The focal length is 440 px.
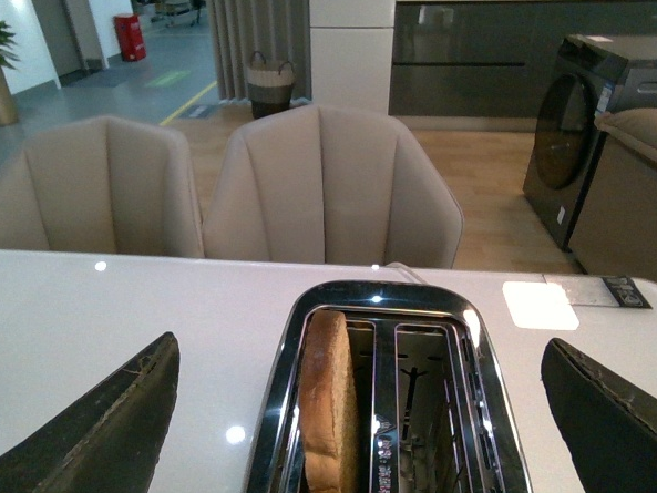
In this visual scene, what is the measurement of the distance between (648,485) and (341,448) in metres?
0.188

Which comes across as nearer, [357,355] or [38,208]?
[357,355]

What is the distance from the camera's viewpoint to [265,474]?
233 mm

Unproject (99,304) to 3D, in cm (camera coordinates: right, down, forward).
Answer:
(-34.6, 8.7, 65.6)

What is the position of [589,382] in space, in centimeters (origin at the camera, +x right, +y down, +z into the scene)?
(5.0, 2.6, 8.4)

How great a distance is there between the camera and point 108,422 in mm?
70

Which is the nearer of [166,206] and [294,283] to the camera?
[294,283]

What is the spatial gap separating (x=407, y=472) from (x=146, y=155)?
714mm

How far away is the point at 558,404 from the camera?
0.094 m

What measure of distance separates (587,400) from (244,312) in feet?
1.926

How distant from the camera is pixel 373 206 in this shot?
903 mm

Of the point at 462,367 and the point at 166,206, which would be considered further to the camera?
the point at 166,206

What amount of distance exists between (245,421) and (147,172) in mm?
547

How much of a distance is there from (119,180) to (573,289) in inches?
32.82

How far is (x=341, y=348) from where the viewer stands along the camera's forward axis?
27.1 centimetres

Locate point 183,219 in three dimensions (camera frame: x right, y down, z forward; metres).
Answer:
(-0.260, -0.047, 0.788)

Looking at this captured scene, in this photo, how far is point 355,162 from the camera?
2.900 ft

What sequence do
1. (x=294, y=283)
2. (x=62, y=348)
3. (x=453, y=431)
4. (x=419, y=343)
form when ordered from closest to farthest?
(x=453, y=431), (x=419, y=343), (x=62, y=348), (x=294, y=283)

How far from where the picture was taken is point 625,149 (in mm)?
1641

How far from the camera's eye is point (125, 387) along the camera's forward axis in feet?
0.255

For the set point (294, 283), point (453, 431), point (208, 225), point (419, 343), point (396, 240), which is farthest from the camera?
point (396, 240)

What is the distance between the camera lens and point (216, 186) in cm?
82.3

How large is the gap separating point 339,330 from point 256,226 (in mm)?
621
